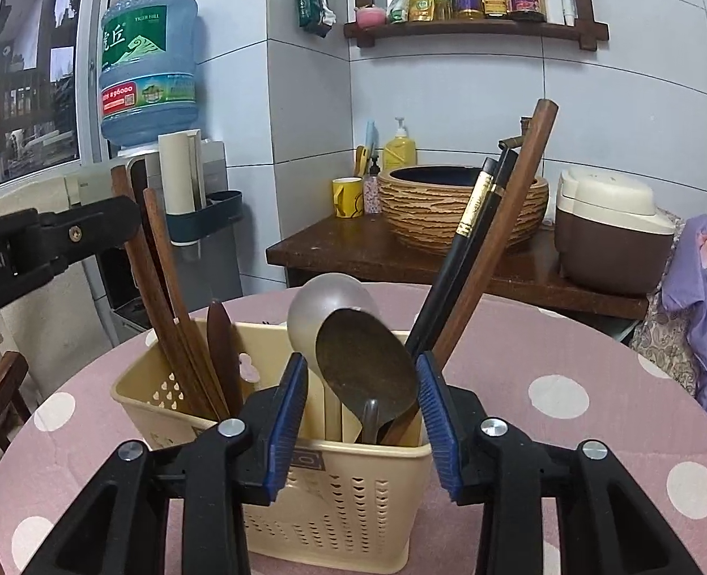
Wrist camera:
- Which is nearer to us in this shot, the spot at 149,272 or the spot at 242,425?
- the spot at 242,425
- depth of the spot at 546,77
- 71.1 cm
- What's the camera depth reading for the spot at 104,121?
- 59.1 cm
- Need to know the nearer one: the spot at 566,252 or the spot at 644,411.
- the spot at 644,411
